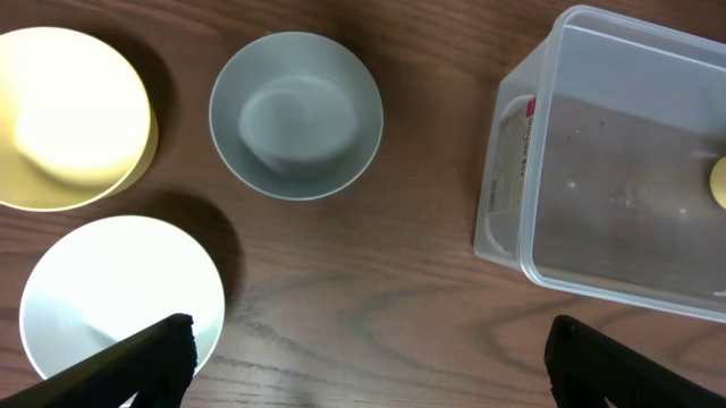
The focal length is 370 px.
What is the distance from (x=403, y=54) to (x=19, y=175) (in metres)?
0.305

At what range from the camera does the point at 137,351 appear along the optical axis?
74mm

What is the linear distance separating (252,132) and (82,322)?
185mm

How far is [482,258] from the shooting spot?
31.9 centimetres

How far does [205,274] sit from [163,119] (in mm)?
127

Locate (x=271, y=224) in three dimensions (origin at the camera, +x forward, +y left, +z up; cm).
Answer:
(29.4, 7.4, -1.6)

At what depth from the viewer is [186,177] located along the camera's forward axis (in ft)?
0.939

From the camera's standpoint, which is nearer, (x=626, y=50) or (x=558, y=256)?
(x=626, y=50)

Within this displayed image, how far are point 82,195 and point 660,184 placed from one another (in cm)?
49.6

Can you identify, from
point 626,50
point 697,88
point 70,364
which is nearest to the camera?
point 70,364

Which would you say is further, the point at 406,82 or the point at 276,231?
the point at 406,82

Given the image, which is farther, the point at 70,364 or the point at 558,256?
the point at 558,256

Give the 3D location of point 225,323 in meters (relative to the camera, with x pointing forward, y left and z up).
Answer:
(0.284, 0.108, -0.092)

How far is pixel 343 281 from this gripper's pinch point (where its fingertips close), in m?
0.207

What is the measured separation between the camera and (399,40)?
0.320 meters

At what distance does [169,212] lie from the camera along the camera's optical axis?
11.13 inches

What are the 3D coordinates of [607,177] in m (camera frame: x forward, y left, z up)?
(0.341, -0.226, 0.025)

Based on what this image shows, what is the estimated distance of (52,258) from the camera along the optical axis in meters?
0.232

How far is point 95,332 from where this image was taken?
0.874 ft

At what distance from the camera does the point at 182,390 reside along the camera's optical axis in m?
0.090

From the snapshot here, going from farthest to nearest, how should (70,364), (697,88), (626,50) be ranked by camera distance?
(697,88) → (626,50) → (70,364)

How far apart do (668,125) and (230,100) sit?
1.321ft

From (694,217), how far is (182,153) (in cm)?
46.9

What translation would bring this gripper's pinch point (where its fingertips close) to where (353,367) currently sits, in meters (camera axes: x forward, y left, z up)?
(0.201, 0.009, -0.098)

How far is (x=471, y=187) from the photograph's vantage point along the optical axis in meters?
0.321

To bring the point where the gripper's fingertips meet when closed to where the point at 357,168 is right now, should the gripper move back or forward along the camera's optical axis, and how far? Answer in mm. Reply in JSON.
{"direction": "forward", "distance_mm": 172}

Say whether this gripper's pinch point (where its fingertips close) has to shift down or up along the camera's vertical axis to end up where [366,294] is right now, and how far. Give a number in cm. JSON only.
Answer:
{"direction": "down", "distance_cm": 3.9}
